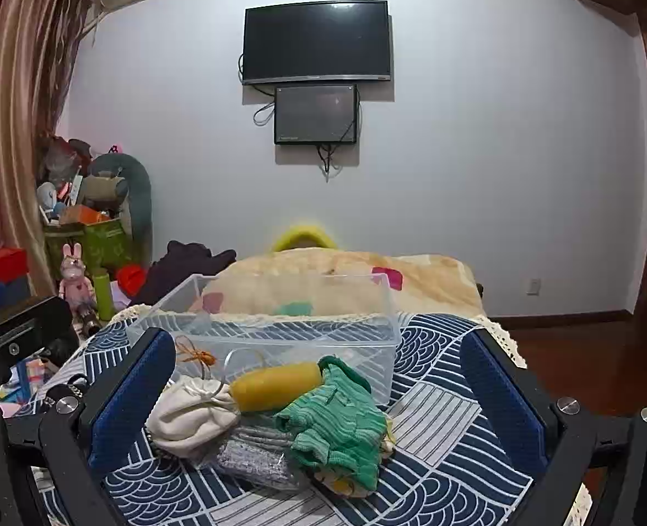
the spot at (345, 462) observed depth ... 183 millimeters
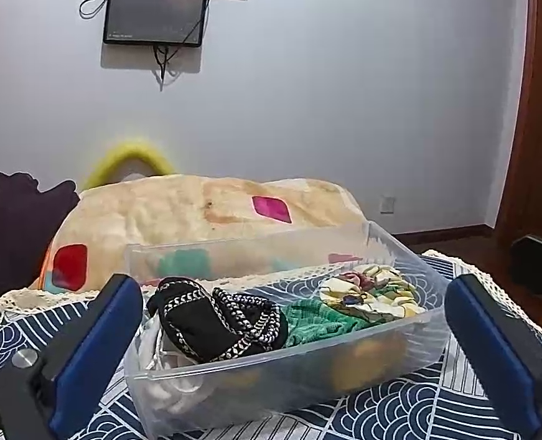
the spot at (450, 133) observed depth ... 1938 millimeters
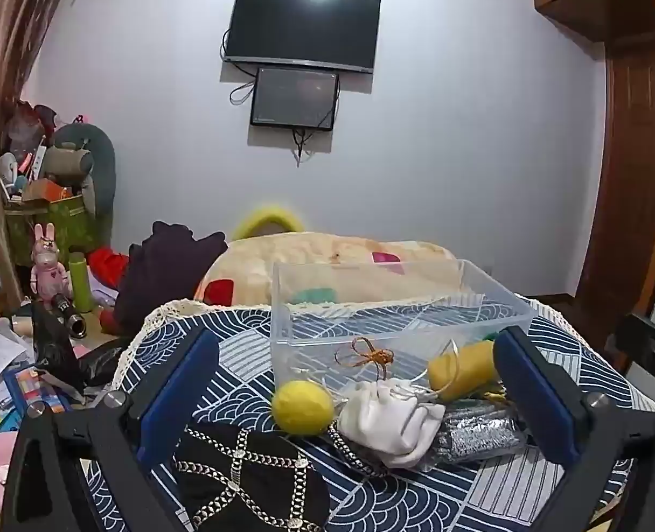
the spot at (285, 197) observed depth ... 1610 millimeters
